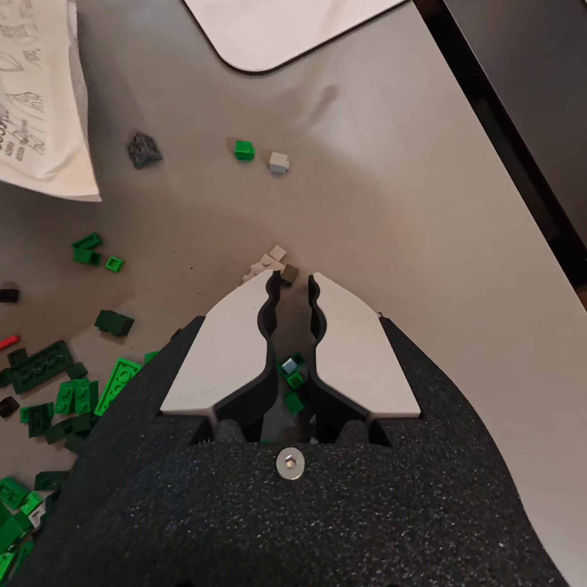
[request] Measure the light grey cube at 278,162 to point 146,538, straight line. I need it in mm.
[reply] Around 168 millimetres, point to point.
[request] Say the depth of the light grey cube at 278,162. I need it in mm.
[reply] About 155 millimetres.
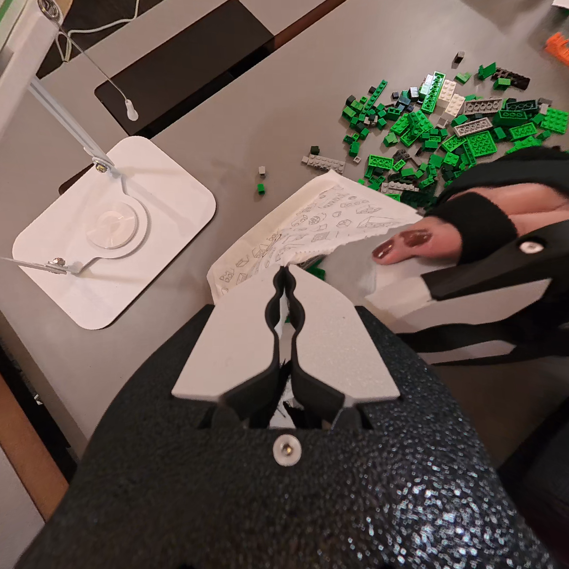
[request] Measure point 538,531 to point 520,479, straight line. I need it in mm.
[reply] Around 44 millimetres, point to point.
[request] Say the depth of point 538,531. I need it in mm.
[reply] About 212 millimetres.
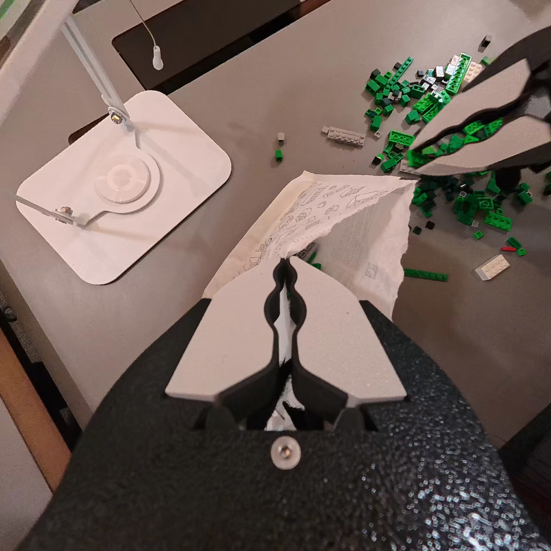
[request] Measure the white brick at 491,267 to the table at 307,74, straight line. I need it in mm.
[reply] Around 342 millimetres, point to point.
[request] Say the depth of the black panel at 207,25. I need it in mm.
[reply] About 356 millimetres.
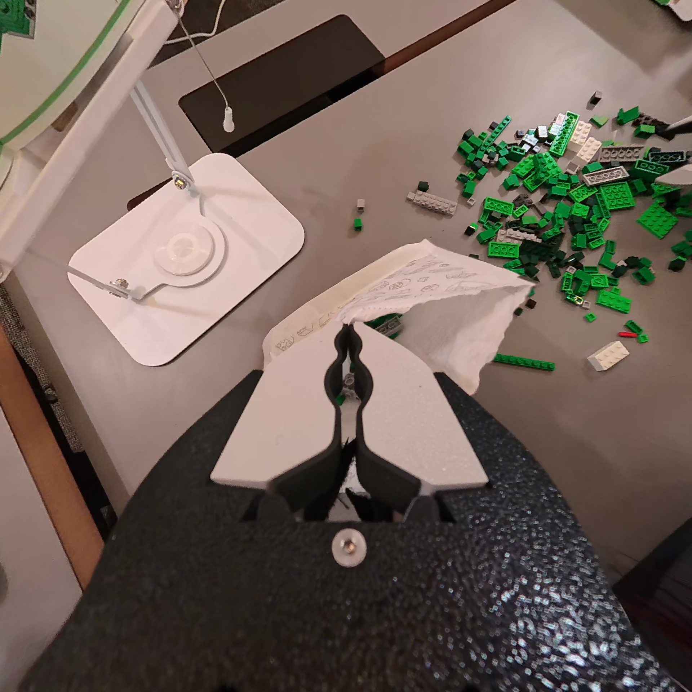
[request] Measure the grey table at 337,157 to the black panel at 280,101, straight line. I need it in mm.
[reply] Around 107 millimetres, point to point.
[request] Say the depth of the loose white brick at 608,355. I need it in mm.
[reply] About 291 millimetres.
